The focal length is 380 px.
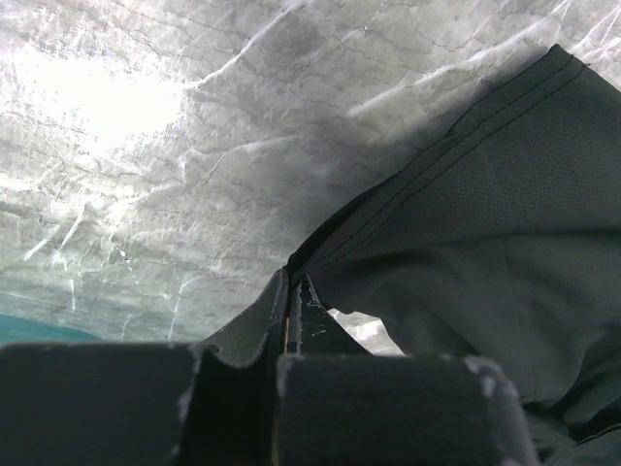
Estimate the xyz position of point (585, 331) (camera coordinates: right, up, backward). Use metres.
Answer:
(0.175, -0.061, -0.238)

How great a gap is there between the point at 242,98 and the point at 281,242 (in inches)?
2.69

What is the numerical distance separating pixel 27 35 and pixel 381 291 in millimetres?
182

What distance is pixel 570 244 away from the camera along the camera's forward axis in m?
0.20

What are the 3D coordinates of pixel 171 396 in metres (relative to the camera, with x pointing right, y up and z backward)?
(-0.011, -0.013, -0.031)

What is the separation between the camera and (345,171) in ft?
0.55

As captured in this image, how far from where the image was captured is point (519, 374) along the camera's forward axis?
258 millimetres

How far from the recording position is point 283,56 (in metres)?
0.14

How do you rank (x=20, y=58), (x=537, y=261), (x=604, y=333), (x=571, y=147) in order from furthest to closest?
(x=604, y=333) > (x=537, y=261) > (x=571, y=147) > (x=20, y=58)

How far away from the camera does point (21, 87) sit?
12.7cm

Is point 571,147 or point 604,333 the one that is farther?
point 604,333

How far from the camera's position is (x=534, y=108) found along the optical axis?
16.1cm

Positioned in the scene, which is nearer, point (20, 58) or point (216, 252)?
point (20, 58)

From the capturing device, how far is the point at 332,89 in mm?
146

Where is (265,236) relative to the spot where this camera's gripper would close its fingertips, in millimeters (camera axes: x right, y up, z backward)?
(-14, 17, -28)

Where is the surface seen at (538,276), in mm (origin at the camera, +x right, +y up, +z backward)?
(129, -23, -212)

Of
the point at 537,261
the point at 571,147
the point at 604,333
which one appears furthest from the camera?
the point at 604,333

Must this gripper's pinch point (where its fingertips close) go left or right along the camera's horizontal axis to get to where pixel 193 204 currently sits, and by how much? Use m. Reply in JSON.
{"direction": "left", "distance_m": 0.043}

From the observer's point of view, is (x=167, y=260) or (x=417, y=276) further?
(x=417, y=276)

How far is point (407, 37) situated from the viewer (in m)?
0.14

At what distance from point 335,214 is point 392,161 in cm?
3.5

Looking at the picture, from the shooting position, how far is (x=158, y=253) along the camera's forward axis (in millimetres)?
173

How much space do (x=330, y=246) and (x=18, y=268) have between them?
5.41 inches

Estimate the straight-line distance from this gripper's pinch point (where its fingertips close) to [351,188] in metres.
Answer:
0.05

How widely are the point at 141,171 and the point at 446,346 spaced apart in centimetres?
19.6

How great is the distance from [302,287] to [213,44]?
0.09 metres

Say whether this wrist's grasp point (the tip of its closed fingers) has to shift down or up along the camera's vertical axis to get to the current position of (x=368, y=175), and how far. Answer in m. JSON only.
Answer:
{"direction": "up", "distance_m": 0.045}
